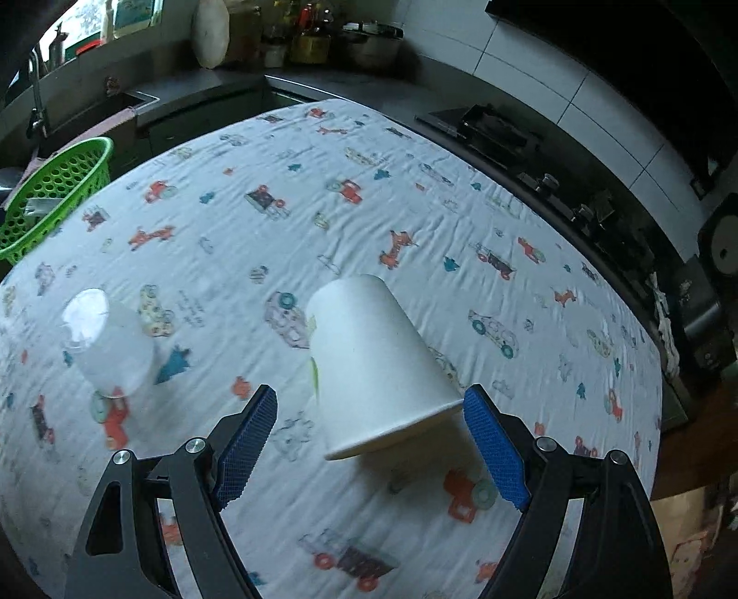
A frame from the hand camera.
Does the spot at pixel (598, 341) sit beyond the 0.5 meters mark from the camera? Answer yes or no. No
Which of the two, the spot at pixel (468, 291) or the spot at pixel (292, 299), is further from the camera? The spot at pixel (468, 291)
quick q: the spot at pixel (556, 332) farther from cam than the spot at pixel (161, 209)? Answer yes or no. Yes
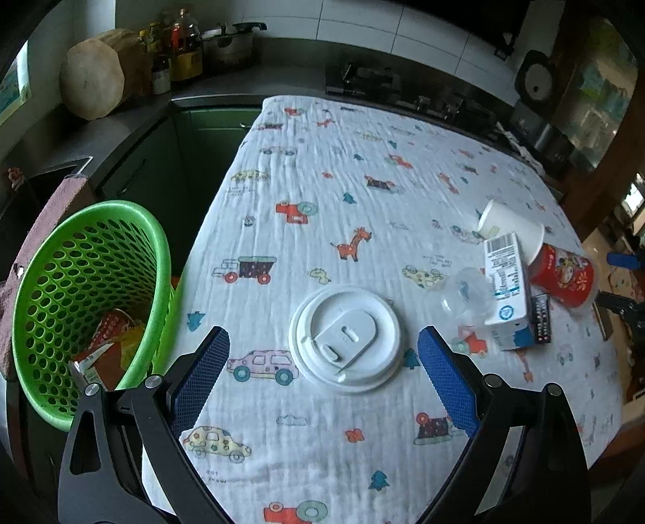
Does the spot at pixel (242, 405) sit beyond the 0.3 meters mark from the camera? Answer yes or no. No
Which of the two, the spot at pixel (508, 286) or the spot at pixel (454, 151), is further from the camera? The spot at pixel (454, 151)
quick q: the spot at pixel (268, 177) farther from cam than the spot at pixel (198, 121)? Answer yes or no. No
